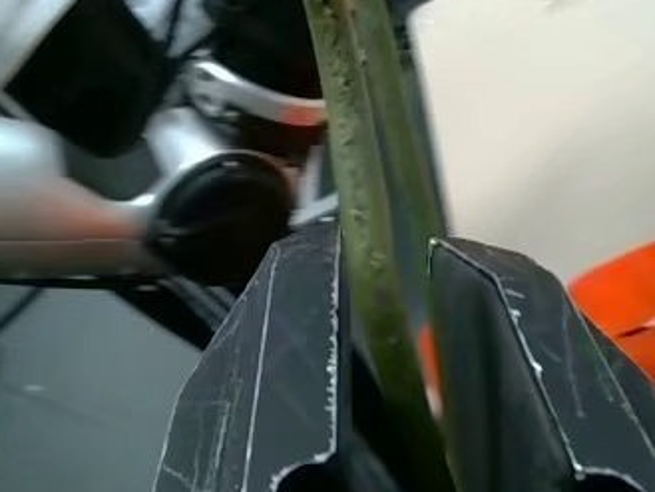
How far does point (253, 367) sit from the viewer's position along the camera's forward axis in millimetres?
66

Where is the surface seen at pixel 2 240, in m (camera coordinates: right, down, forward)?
(-0.126, -0.003, 0.302)

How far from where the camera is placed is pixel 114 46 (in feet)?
2.837

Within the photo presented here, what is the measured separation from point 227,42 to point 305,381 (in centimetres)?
26.2

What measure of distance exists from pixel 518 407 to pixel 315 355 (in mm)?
18

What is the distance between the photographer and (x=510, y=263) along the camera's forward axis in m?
0.079

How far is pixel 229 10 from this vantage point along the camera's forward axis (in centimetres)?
30.0

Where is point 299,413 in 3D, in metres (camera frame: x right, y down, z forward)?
(-0.002, 0.013, 0.062)

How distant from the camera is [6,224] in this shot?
300 mm

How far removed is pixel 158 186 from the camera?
0.316m

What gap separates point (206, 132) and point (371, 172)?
24.3 centimetres

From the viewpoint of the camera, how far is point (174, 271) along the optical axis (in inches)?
13.11

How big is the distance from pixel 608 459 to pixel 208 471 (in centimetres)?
3.1

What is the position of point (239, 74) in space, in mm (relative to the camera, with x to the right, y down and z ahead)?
(-35, -69, 310)

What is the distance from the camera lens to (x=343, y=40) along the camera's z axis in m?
0.084

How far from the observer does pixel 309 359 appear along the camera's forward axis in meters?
0.066

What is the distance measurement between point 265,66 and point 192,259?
84 mm
